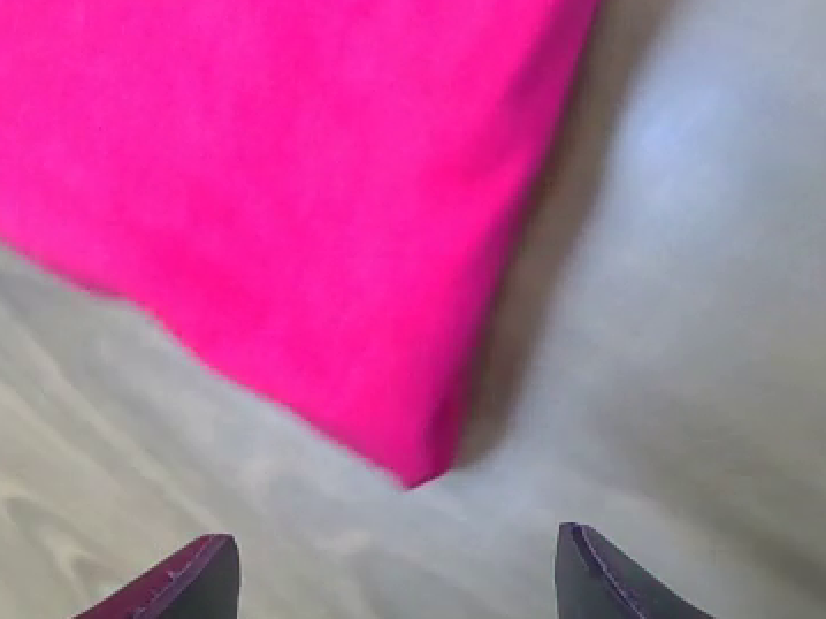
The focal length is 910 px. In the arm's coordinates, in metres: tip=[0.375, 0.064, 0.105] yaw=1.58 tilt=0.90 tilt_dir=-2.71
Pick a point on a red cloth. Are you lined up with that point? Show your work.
Red cloth: pixel (254, 100)
Going straight down, the gripper lands at: (556, 484)
Gap right in the picture ≈ -0.075 m
Gap up in the picture ≈ 0.097 m
Picture right, in the arm's axes = (cos(yaw), sin(yaw)) = (cos(1.58), sin(1.58)) = (-0.009, 1.000)
Picture up, in the arm's axes = (-sin(yaw), cos(yaw)) = (-1.000, -0.009)
Move = gap right · picture right + gap up · picture up = -0.075 · (-0.009, 1.000) + 0.097 · (-1.000, -0.009) = (-0.096, -0.076) m
Goal = tip + move = (0.375, 0.064) + (-0.096, -0.076) = (0.279, -0.012) m
Distance to move = √((-0.096)² + (-0.076)²) = 0.122 m
Lined up (within 0.02 m)? 0.122 ≥ 0.02, so no
